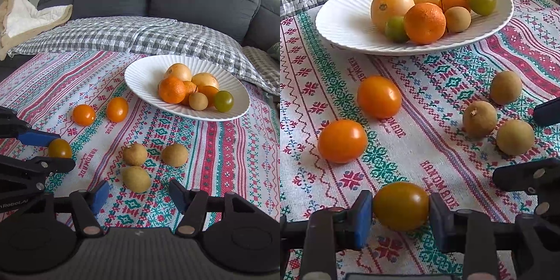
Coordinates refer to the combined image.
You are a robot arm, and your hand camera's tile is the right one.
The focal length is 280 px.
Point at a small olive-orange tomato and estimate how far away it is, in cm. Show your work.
Position in the image: (401, 205)
Opposite edges: (400, 181), (400, 232)
Size in the image = 232 − 181 = 51 px
Real size ≈ 2.7 cm
Depth = focal length × real size / size in the image = 280 × 2.7 / 51 = 14.8 cm
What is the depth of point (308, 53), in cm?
29.5
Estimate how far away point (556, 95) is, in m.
0.21
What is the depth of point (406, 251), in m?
0.16
